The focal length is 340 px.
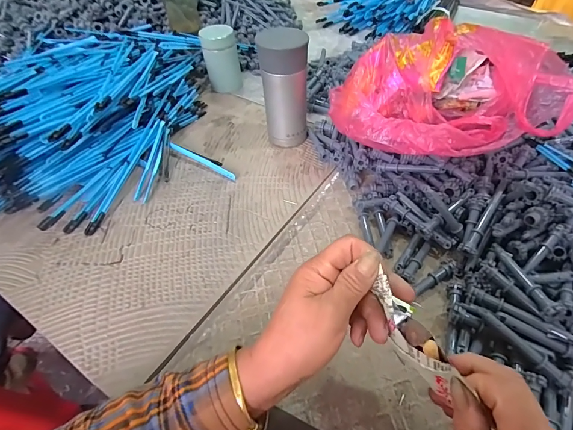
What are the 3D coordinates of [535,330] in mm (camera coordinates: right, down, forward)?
(240, 111, 309)

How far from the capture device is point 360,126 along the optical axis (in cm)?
44.7

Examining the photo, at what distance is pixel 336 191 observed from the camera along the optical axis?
501 millimetres

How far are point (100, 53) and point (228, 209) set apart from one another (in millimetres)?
394

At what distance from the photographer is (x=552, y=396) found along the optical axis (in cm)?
29.1

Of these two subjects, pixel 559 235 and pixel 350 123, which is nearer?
pixel 559 235

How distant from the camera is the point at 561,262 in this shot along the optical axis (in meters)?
0.362

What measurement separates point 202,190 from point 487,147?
1.269ft

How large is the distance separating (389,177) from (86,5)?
760mm

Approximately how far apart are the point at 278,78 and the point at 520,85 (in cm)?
31.4

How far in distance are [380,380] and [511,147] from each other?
1.138 ft

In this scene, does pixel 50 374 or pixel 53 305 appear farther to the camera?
pixel 50 374

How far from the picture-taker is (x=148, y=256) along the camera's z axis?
0.440 meters

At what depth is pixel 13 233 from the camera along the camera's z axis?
1.576 feet

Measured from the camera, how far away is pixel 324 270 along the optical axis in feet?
0.819

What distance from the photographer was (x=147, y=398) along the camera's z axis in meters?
0.269

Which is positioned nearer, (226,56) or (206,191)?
(206,191)

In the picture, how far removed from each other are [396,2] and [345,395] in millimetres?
874

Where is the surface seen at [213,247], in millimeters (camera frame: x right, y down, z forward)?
(-90, 39, 443)

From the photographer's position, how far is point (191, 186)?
52.0 centimetres

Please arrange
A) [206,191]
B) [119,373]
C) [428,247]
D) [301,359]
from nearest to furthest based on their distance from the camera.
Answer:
[301,359], [119,373], [428,247], [206,191]

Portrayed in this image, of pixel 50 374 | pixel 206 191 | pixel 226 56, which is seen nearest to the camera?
pixel 206 191

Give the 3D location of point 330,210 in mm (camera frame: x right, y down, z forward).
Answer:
(64, -7, 474)
